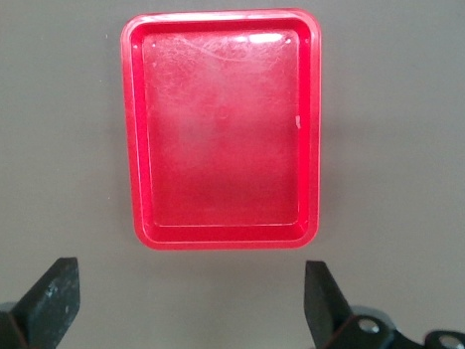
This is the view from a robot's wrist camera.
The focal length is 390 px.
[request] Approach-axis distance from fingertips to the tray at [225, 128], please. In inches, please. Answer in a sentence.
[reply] The forward distance from the fingertips along the gripper's axis to the tray is 15.6 in.
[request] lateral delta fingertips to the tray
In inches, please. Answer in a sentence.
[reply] Compared with the fingertips, the tray sits off to the side by 0.8 in right.
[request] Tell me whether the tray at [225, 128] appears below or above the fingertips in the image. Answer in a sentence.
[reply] The tray at [225, 128] appears above the fingertips in the image.
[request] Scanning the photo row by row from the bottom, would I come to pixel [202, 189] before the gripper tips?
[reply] No.
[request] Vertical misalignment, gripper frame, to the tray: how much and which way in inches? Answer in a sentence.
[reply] In the end effector frame, the vertical misalignment between the approach axis and the tray is 0.6 in up.
